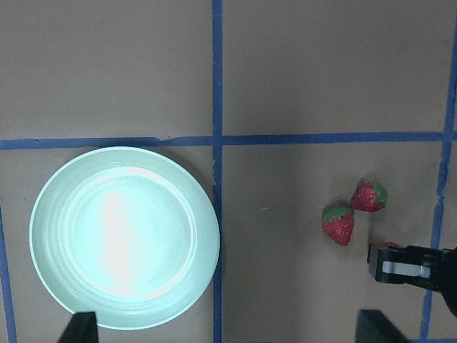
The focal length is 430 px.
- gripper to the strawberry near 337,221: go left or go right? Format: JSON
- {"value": "right"}
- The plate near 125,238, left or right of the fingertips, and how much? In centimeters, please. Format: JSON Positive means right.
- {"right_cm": -9.4}
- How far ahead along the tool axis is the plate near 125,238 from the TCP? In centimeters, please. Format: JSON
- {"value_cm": 30.3}
